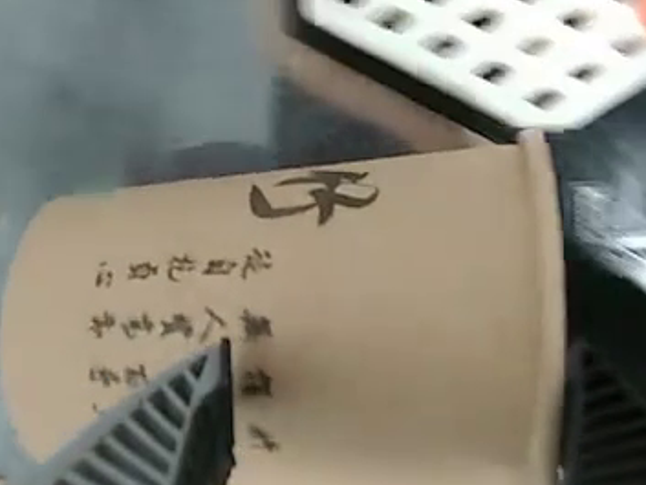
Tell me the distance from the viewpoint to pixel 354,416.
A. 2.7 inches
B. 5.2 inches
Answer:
B
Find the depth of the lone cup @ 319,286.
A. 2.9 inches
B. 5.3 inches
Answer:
B
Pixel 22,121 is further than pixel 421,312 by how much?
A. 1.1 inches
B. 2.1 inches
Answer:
B
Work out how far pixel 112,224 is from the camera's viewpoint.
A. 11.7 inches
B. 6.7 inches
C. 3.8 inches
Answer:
B
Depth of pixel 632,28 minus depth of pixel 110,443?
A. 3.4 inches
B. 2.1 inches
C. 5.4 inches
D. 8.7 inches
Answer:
B
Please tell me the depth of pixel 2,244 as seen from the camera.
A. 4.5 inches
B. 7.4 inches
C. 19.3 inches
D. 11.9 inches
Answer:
B
